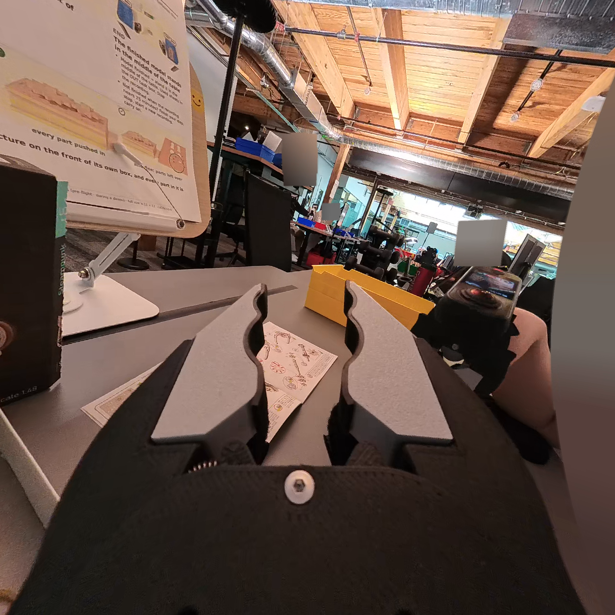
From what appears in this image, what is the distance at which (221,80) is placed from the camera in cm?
479.2

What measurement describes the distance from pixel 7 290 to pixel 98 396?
4.24 inches

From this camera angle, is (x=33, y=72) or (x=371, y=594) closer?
(x=371, y=594)

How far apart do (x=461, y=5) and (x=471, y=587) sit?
119.28 inches

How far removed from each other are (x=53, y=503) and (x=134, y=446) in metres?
0.129

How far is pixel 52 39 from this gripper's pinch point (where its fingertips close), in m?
0.306

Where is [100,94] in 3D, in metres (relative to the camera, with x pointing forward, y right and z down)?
(0.251, -0.201, -0.207)

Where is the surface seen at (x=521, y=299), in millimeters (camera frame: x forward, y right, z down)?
(2092, 1734, -64)

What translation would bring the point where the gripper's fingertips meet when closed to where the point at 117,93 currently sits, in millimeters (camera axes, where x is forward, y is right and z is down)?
(111, -194, -205)

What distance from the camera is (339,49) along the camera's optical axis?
4.144m

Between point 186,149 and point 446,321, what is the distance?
37.8 cm

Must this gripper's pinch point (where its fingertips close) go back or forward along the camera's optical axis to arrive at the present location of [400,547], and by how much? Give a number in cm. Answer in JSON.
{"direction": "back", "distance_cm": 11.0}

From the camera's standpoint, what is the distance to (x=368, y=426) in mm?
68

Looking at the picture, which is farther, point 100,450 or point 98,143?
point 98,143

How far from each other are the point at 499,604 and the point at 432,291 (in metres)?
1.374

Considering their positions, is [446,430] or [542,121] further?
[542,121]

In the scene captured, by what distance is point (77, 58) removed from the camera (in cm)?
23.2

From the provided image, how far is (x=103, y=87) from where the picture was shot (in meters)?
0.252

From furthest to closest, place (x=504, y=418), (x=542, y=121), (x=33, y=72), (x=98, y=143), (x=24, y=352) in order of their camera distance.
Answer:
(x=542, y=121), (x=504, y=418), (x=98, y=143), (x=33, y=72), (x=24, y=352)

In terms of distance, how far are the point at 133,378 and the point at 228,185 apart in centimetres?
257.0

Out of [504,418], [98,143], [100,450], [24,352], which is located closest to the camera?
[100,450]

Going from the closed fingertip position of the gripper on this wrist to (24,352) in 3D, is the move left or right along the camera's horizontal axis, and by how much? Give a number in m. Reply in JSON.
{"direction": "left", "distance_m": 0.205}

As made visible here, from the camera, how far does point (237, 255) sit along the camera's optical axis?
313.3 cm

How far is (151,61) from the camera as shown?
0.290 m

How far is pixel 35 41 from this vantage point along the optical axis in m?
0.207

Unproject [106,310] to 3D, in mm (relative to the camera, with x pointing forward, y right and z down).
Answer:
(340, -265, 4)

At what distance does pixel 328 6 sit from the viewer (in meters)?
3.368
